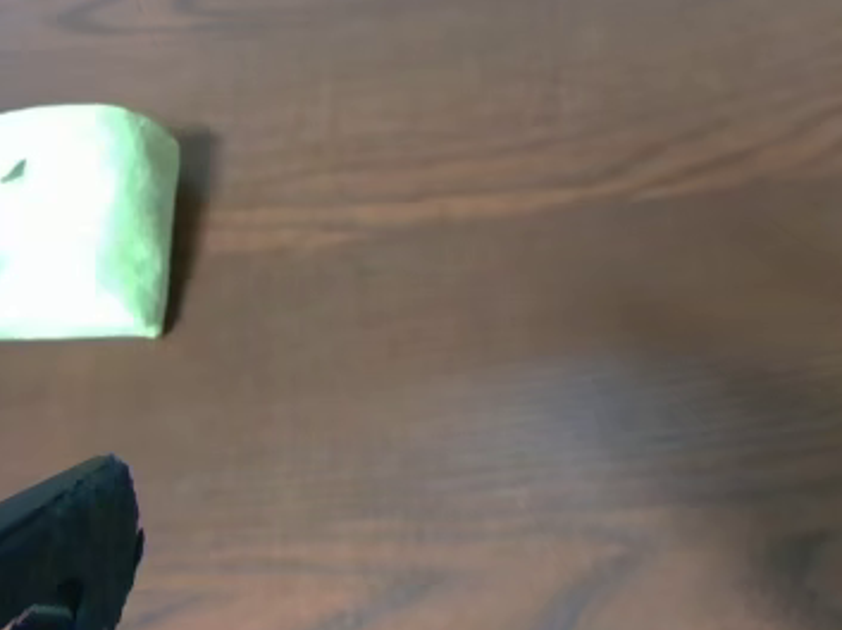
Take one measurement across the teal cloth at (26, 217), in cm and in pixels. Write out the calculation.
Actual size ≈ 12.0 cm
Opposite edges: (26, 110), (26, 337)
Size in pixels = 337 - 110 = 227 px
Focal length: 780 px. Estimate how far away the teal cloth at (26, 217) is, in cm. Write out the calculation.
Depth = focal length * actual size / size in pixels = 780 * 12.0 / 227 = 41.2 cm
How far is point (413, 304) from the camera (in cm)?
39.7
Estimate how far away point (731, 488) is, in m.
0.325
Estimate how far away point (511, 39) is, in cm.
50.1
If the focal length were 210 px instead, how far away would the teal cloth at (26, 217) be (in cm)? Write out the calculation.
Depth = focal length * actual size / size in pixels = 210 * 12.0 / 227 = 11.1 cm
